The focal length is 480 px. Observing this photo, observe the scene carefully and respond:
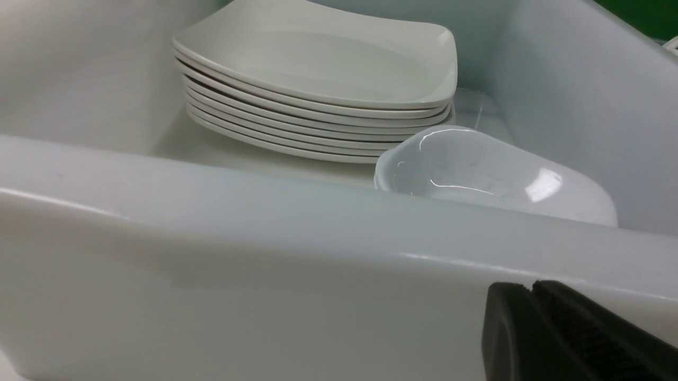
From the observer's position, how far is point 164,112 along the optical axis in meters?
0.414

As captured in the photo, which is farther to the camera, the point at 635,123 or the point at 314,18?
the point at 314,18

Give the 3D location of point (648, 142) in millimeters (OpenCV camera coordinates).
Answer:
(200, -35, 313)

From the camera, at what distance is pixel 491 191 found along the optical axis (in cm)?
30.9

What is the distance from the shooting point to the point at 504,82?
0.564 m

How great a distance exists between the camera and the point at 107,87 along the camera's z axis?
1.089ft

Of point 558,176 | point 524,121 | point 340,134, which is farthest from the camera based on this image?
point 524,121

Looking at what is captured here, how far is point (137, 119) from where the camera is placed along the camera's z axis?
37.3cm

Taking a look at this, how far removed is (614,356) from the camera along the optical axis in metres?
0.085

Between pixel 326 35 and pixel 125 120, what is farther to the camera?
pixel 326 35

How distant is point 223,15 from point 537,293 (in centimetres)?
45.9

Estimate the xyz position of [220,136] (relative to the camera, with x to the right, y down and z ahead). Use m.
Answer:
(-0.110, -0.055, 0.438)

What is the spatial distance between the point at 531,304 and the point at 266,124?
0.304 meters

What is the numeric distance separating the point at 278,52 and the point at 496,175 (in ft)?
0.931

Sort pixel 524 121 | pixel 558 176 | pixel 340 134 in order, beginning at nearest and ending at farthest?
pixel 558 176
pixel 340 134
pixel 524 121

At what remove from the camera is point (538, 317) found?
97 mm

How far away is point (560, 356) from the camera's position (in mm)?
85

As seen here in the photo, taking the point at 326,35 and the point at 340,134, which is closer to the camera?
the point at 340,134

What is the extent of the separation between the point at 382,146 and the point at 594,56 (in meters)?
0.191

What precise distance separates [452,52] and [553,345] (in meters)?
0.435

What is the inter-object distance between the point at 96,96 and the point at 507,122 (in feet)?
1.349

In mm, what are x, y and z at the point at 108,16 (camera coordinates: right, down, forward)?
(-156, -121, 323)

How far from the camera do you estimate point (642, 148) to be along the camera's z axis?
31.7 centimetres
